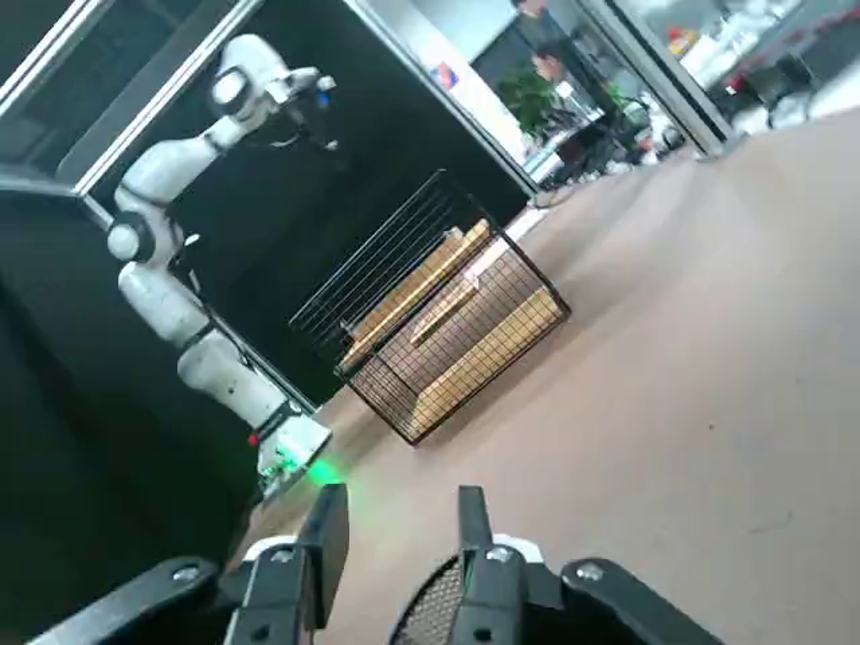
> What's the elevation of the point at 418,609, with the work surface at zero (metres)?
0.091
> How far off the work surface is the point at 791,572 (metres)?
0.000
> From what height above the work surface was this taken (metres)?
0.216
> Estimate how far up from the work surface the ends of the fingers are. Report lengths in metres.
0.161
